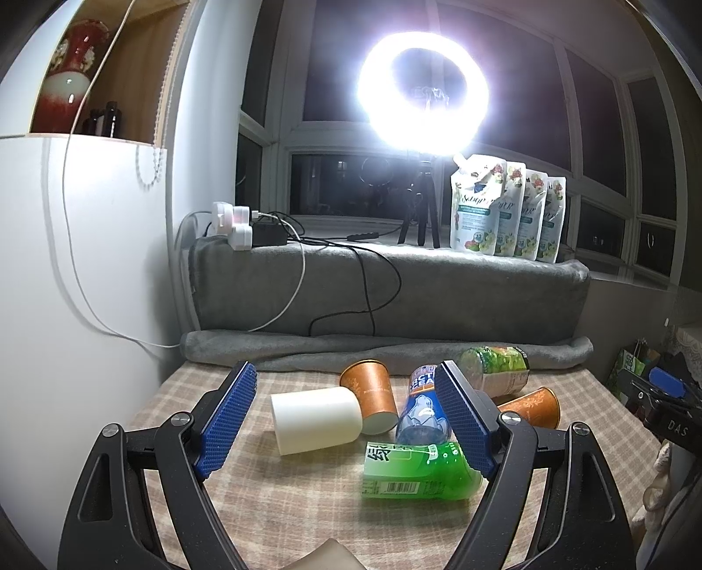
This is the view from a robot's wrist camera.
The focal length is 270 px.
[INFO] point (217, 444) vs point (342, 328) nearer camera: point (217, 444)
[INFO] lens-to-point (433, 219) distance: 504 mm
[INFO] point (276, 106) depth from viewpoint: 956 mm
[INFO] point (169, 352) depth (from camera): 443 mm
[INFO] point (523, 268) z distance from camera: 427 mm
